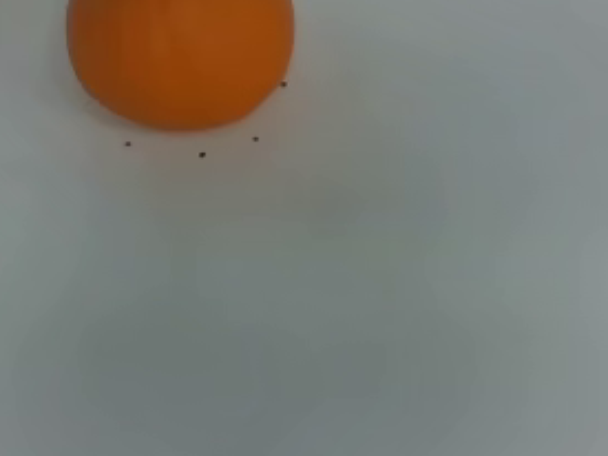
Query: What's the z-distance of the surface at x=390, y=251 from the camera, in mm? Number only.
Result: 462
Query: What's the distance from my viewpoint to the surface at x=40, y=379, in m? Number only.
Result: 0.428
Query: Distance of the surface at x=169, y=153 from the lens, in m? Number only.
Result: 0.496
